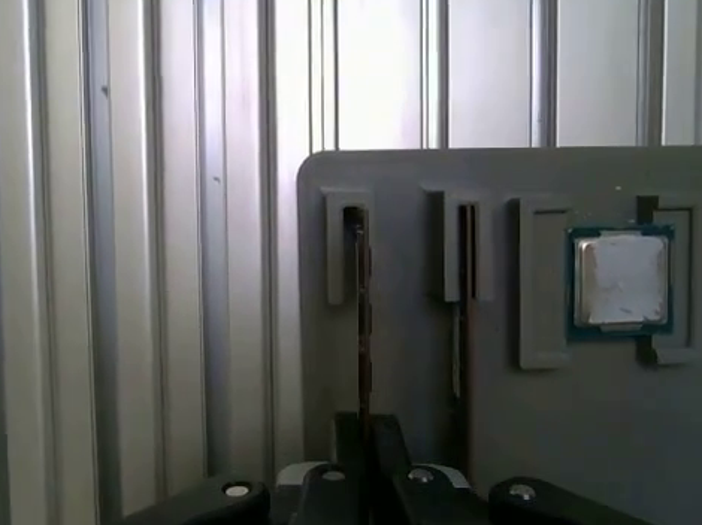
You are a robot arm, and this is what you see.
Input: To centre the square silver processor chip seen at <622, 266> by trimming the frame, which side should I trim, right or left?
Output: Left
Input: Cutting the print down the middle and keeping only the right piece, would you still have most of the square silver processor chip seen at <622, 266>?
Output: Yes
